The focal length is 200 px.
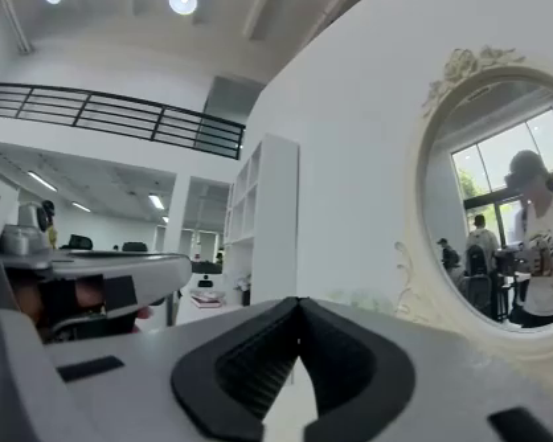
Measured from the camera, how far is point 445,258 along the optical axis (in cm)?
38.4

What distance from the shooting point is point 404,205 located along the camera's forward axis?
49.1cm

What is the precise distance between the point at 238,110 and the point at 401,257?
4419 millimetres

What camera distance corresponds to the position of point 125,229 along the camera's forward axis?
4.65 m

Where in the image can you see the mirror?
[521, 216]

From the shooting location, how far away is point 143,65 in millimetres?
2923

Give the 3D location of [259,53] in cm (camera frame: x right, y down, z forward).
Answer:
(-47.7, -383.1, 372.4)

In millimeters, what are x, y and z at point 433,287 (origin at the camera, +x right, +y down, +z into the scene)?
(364, 168, 382)

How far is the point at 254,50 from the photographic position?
3.68 metres

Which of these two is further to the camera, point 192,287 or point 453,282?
point 192,287

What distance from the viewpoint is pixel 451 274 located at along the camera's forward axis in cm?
36.3

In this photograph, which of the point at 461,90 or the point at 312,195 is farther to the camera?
the point at 312,195

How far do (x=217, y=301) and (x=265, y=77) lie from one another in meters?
4.47

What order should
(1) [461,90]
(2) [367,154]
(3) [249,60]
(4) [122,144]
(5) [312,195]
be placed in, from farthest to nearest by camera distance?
1. (3) [249,60]
2. (4) [122,144]
3. (5) [312,195]
4. (2) [367,154]
5. (1) [461,90]

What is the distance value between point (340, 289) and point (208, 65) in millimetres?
4660

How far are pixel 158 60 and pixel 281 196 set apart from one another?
172.15 inches

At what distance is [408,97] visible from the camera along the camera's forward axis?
19.33 inches

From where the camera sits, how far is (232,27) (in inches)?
129.93
